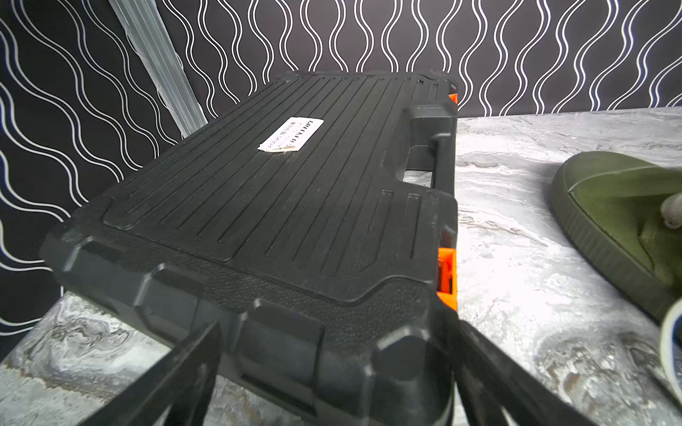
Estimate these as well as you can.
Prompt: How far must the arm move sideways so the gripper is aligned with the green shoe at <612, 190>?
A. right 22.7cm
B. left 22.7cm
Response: A

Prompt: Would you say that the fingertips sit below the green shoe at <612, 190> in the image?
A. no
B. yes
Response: B

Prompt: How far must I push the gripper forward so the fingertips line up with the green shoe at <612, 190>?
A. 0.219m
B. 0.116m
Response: B

